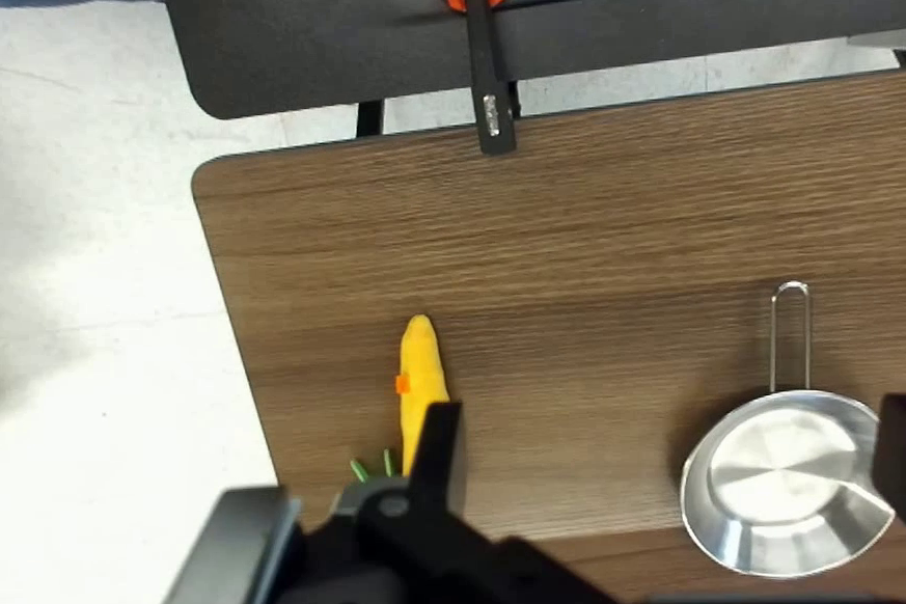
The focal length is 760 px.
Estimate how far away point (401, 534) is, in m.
0.107
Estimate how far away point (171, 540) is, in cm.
140.7
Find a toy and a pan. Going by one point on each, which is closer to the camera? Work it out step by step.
Toy: pixel (422, 378), depth ≈ 43.0 cm
Pan: pixel (780, 471), depth ≈ 48.5 cm
Comparison: 43.0 < 48.5
Closer to the camera: toy
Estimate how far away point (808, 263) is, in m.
0.435
